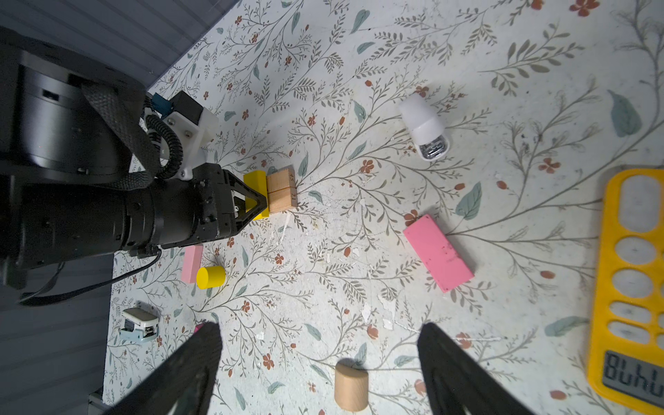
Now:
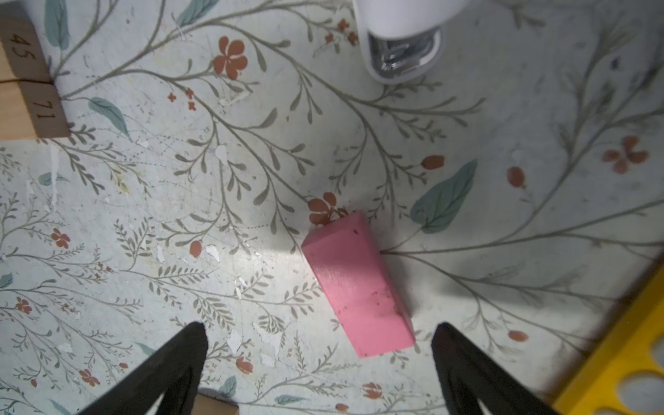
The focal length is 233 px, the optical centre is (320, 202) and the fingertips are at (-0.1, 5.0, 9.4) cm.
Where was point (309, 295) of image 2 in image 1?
[410, 269]
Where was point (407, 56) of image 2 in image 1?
[435, 150]
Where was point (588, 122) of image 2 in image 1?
[524, 157]
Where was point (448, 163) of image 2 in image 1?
[467, 185]
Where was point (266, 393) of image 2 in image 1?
[388, 355]
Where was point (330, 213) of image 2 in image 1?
[415, 219]
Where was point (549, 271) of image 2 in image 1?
[544, 228]
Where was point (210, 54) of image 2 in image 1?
[359, 166]
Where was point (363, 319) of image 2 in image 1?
[440, 264]
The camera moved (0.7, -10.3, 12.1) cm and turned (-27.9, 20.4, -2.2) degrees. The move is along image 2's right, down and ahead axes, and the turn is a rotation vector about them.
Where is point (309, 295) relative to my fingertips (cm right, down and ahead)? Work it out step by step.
Same point in image 1: (410, 269)
Lens distortion: small
Without the rotation = (410, 269) rotated by (27.9, -20.4, 2.2) degrees = (320, 153)
Parallax in y = 153 - 295 = -142 px
Pixels from centre = 153 - 202 = -49 px
Depth = (focal length × move down - pixels from centre × move ahead) / parallax = (233 × (-10.3) - (-49) × 12.1) / (-142) = (-2399.9 - (-592.9)) / (-142) = -1807 / (-142) = 12.7 cm
Right of the camera ≈ -0.6 cm
Down from the camera ≈ 4.8 cm
Offset = (right, down, depth) - fingertips = (-0.6, 4.8, 12.7) - (-0.1, 5.0, 9.4) = (-0.5, -0.2, 3.3) cm
If I closed now, would that point be between the fingertips? no
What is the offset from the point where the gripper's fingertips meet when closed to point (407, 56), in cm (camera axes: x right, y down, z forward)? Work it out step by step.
Same point in image 1: (435, 150)
Lens distortion: small
Without the rotation = (435, 150) rotated by (27.9, -20.4, 2.2) degrees = (363, 23)
Parallax in x = 363 - 407 = -44 px
Pixels from centre = 363 - 320 = 43 px
Depth = (focal length × move right - pixels from centre × move ahead) / parallax = (233 × 0.7 - 43 × 12.1) / (-44) = (163.1 - 520.3) / (-44) = -357.2 / (-44) = 8.1 cm
Right of the camera ≈ 3.1 cm
Down from the camera ≈ -4.8 cm
Offset = (right, down, depth) - fingertips = (3.1, -4.8, 8.1) - (-0.1, 5.0, 9.4) = (3.2, -9.8, -1.3) cm
If I closed now, would that point be between the fingertips? no
